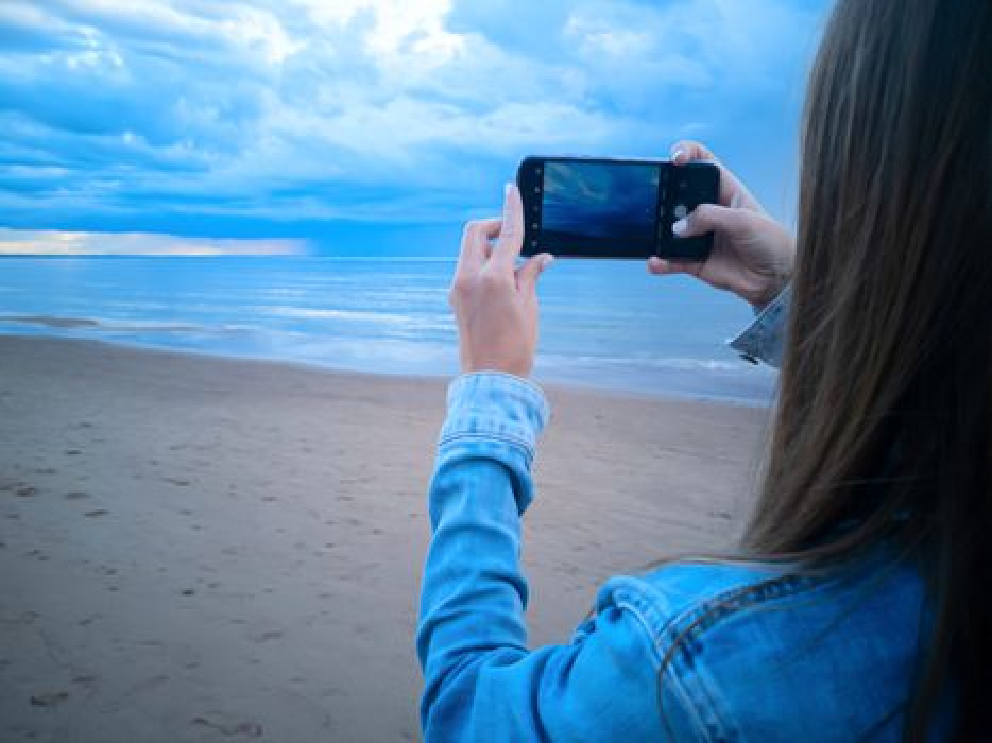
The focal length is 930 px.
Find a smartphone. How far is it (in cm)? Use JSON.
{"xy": [612, 206], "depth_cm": 70.7}
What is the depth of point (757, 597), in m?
0.382
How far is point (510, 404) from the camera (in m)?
0.519
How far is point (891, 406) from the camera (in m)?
0.398
